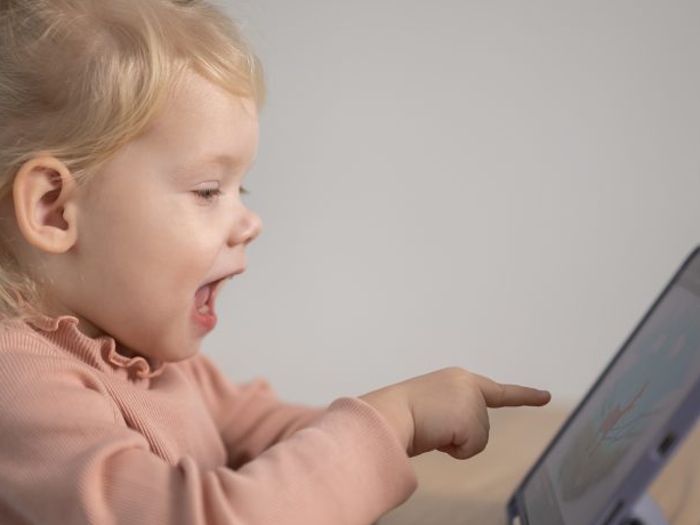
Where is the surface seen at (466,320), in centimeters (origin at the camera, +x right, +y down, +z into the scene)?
(21, 10, 211)

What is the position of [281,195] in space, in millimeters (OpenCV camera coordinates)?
(-131, -128, 2214)

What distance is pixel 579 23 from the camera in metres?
1.99

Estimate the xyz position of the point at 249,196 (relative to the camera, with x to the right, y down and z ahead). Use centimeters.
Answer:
(-20, -13, 225)

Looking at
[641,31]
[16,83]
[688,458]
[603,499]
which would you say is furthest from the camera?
[641,31]

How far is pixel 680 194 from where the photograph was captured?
76.4 inches

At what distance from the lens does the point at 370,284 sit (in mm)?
2179

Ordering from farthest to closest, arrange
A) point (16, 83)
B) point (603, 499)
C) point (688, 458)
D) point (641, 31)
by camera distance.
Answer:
point (641, 31), point (688, 458), point (16, 83), point (603, 499)

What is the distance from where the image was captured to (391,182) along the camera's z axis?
2.16 m

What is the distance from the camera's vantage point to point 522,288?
2.06 metres

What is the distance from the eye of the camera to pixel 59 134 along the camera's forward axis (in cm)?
83

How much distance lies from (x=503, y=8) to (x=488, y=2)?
3 centimetres

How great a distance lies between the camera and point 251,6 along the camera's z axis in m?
2.22

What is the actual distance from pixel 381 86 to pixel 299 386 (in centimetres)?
59

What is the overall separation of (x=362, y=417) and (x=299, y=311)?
155cm

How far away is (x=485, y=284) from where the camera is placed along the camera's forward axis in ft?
6.86

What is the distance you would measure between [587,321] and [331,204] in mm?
524

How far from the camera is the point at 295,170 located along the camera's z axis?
220 cm

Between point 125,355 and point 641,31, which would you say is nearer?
point 125,355

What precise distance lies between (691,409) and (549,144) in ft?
5.05

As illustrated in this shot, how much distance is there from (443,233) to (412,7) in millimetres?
416

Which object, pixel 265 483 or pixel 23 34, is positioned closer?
pixel 265 483
